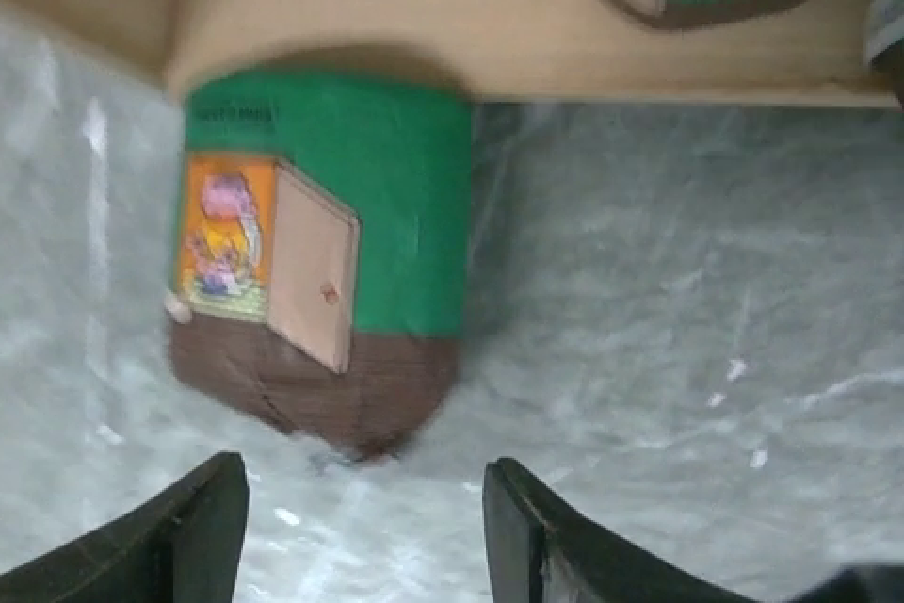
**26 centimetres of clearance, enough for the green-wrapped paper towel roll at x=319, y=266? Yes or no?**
yes

